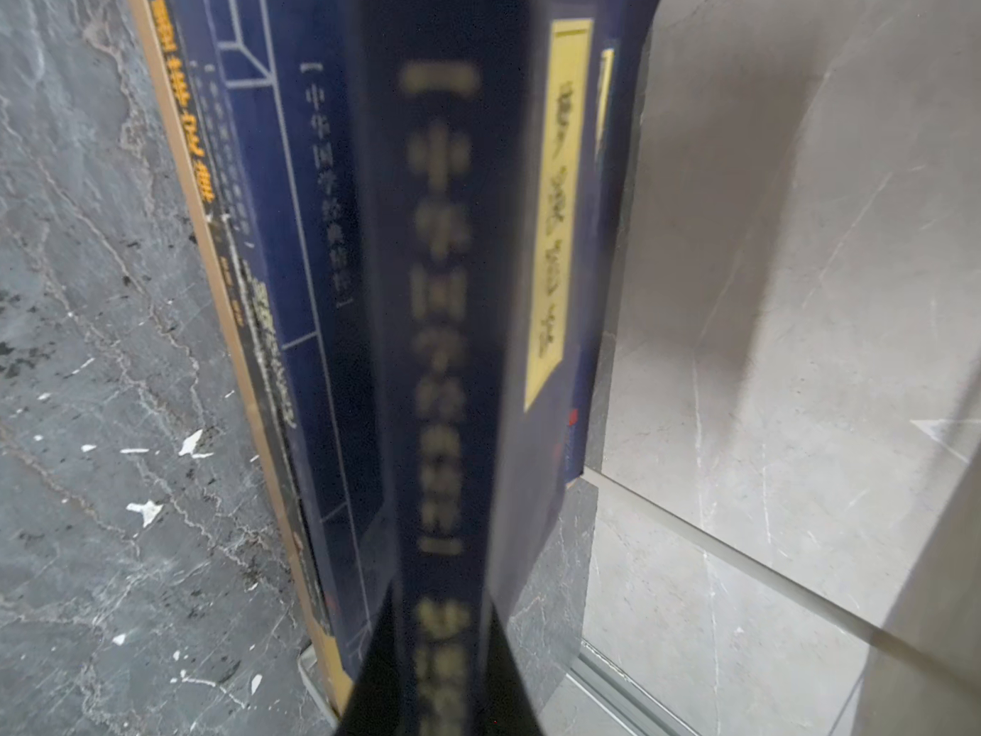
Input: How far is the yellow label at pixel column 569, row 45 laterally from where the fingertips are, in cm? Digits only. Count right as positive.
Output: 2.9
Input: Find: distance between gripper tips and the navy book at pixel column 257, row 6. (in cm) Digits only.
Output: 10.8
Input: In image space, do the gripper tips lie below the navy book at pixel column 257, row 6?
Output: yes
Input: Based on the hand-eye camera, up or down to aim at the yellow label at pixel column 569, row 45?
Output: up
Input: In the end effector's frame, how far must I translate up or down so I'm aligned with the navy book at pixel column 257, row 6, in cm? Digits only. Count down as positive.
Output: -9.7
